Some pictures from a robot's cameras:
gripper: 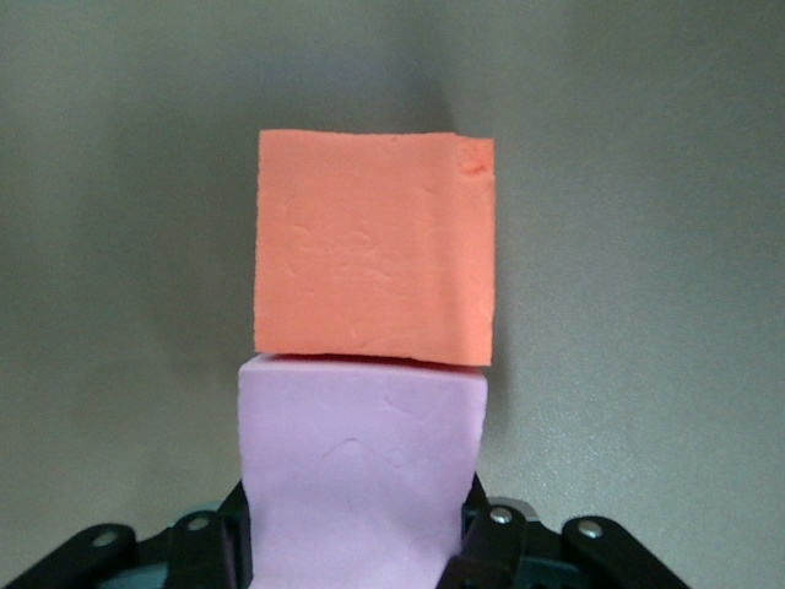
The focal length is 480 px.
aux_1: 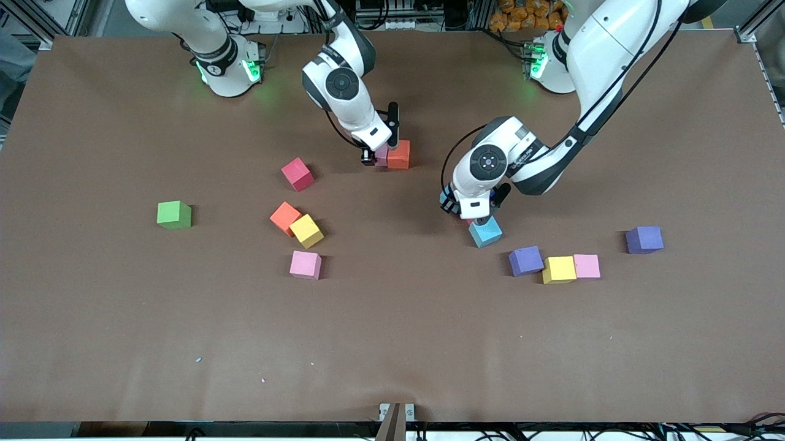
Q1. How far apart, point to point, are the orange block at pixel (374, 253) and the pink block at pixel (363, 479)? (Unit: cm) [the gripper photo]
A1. 5.4 cm.

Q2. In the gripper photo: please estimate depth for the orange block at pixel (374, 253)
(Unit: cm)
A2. 11.5 cm.

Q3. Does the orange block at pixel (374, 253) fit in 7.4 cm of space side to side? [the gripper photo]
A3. Yes.

